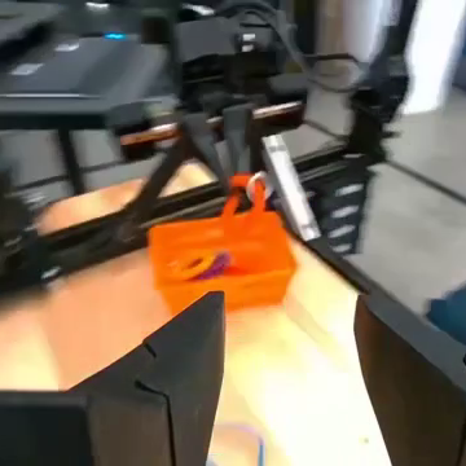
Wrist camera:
[request] Looking down from my wrist, is the orange basket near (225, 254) off to my left?
[reply] Yep.
[request] How much does the wrist need to advance for the fingertips to be even with the orange basket? Give it in millimeters.
[reply] Approximately 367 mm.
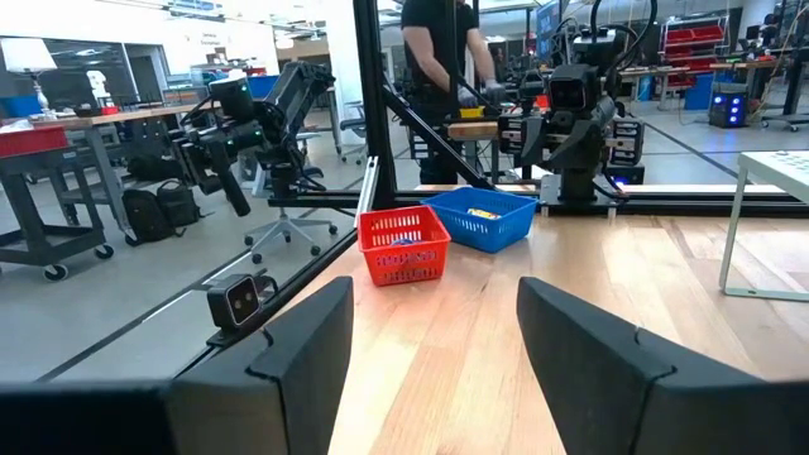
[request] Looking down from my wrist, is the red basket near (400, 263) off to my left?
[reply] Yep.
[request] How much does the wrist need to advance for the fingertips to be even with the red basket near (400, 263)? Give it in millimeters.
[reply] Approximately 360 mm.
